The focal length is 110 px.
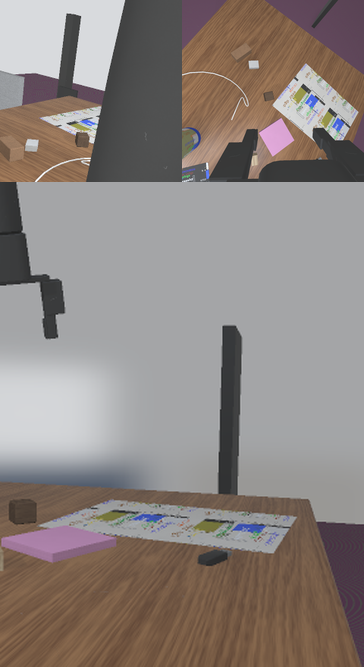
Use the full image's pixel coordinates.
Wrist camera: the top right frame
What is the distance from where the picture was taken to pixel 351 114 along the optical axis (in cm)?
43.1

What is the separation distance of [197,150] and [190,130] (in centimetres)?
6.5

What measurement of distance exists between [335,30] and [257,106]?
6.122 ft

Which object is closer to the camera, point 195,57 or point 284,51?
point 195,57

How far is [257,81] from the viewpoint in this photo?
0.36 meters

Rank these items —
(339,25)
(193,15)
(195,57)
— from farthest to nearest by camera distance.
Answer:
(339,25), (193,15), (195,57)

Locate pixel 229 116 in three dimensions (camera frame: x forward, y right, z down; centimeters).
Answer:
(33.0, -13.7, 7.8)

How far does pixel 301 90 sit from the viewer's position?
15.58 inches

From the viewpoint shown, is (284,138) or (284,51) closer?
(284,138)

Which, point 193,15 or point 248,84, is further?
point 193,15

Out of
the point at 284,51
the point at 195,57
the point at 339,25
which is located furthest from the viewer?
the point at 339,25

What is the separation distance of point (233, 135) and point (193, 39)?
32.4cm

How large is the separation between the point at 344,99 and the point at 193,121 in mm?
536

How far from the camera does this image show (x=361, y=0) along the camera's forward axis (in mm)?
1831

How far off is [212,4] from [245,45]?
4.607 ft

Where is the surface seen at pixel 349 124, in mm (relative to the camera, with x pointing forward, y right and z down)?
(423, 303, 132)

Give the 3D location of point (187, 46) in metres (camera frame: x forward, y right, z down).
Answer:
(0.331, -0.264, -0.137)

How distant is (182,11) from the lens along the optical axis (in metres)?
1.18

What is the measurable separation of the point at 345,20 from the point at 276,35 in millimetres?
1915

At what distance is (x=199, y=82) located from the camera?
0.32m

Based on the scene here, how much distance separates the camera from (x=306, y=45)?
427 mm

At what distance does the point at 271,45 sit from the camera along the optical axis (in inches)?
15.51

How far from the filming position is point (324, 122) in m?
0.40
